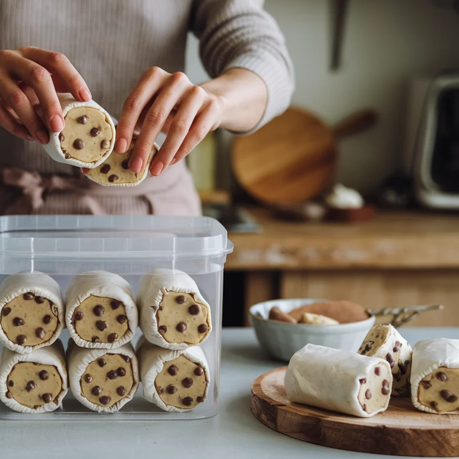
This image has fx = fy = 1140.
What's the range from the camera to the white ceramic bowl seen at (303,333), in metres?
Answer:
About 1.190 m.
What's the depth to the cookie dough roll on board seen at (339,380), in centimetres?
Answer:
About 101.4 cm.
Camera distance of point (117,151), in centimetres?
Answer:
About 112.1 cm.
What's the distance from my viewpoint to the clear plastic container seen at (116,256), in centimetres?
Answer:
About 106.3 cm.
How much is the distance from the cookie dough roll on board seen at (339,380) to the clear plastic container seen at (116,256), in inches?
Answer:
About 9.2 in.
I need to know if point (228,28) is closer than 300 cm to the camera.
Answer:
Yep.
